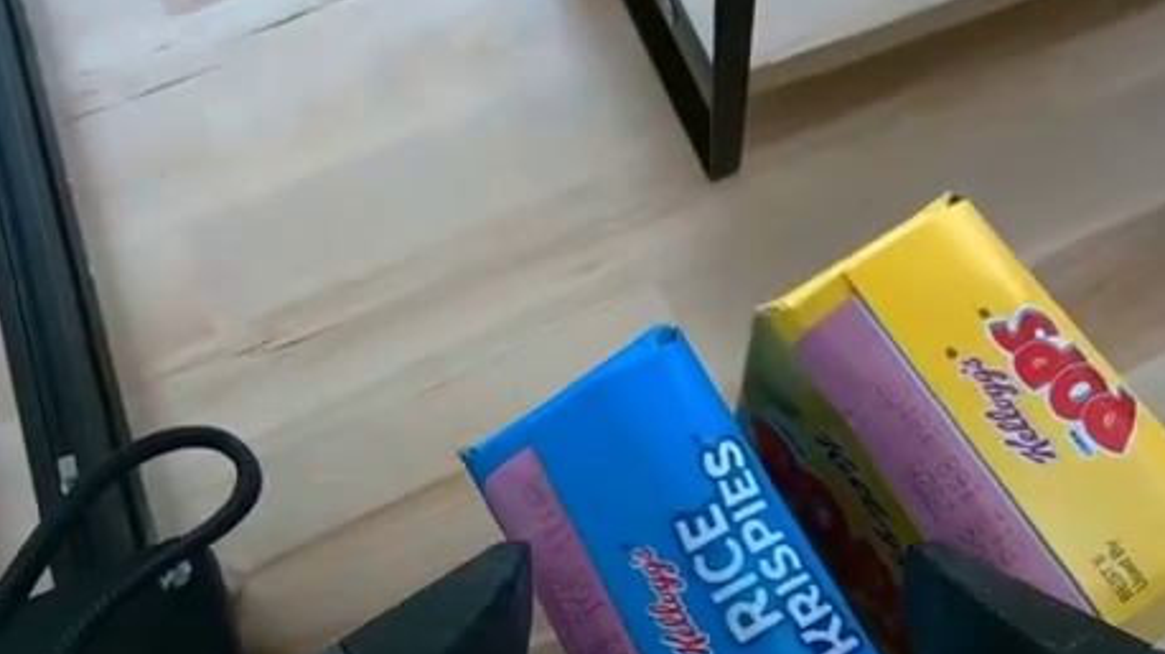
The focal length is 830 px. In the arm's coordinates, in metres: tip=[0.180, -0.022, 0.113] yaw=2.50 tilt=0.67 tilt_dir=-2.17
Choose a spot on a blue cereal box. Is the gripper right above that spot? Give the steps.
Blue cereal box: pixel (698, 609)
Spot straight below the gripper: (726, 594)
Offset right in the picture ~ -0.004 m
Offset up in the picture ~ -0.002 m
Picture right, in the arm's axes = (cos(yaw), sin(yaw)) = (cos(2.50), sin(2.50)) = (-0.801, 0.598)
Picture up, in the arm's axes = (-sin(yaw), cos(yaw)) = (-0.598, -0.801)
Move = offset right * picture right + offset up * picture up = -0.004 * (-0.801, 0.598) + (-0.002) * (-0.598, -0.801) = (0.004, -0.001) m
Goal = tip + move = (0.180, -0.022) + (0.004, -0.001) = (0.184, -0.023) m
Distance to move = sqrt(0.004**2 + (-0.001)**2) = 0.004 m
Lined up (within 0.02 m)? 0.004 < 0.02, so yes
